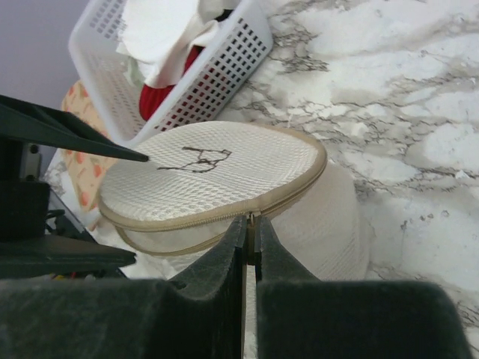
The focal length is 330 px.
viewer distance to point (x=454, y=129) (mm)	280
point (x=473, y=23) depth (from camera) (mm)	293
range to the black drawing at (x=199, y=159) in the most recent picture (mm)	213
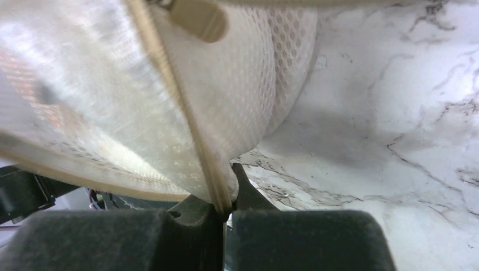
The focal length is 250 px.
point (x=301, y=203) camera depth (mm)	183
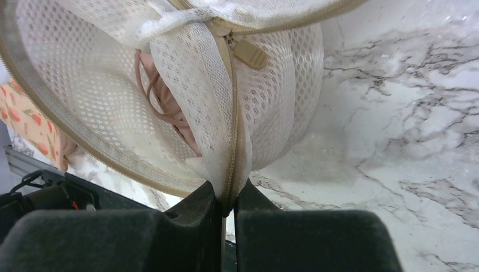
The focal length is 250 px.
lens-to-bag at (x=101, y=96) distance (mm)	168
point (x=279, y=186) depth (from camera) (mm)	235
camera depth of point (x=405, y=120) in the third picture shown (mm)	170
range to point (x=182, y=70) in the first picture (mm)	449
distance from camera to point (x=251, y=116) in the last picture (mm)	126
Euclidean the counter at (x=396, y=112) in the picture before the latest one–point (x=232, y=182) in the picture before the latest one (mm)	92
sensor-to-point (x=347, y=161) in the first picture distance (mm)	334
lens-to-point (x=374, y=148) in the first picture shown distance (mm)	321
